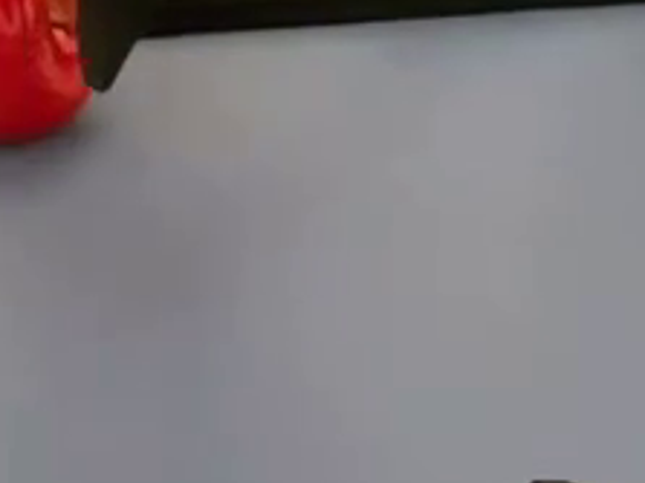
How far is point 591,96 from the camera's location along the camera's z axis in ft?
1.177

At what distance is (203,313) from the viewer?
26.7cm

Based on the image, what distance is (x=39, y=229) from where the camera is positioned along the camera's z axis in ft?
0.990

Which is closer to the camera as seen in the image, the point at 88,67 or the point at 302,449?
the point at 302,449

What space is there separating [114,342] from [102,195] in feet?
0.251

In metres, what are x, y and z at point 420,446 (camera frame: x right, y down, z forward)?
(0.022, 0.049, 0.227)

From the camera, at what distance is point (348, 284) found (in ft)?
0.910

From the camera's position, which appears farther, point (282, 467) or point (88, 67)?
point (88, 67)

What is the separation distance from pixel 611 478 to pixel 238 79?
0.727ft

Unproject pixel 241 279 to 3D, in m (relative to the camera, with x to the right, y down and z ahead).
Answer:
(-0.025, 0.011, 0.279)

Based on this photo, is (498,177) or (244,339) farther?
(498,177)

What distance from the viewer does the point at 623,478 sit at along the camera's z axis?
22.0 cm

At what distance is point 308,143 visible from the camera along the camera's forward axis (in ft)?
1.118

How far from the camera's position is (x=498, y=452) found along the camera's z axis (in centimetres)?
22.6

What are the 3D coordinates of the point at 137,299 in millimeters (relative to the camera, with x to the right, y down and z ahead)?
(-55, 17, 272)

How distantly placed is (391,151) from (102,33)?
0.106 meters

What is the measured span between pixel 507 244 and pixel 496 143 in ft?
0.183

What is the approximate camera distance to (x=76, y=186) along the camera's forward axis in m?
0.323

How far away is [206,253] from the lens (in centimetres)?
29.0

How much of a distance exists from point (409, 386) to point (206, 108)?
164mm
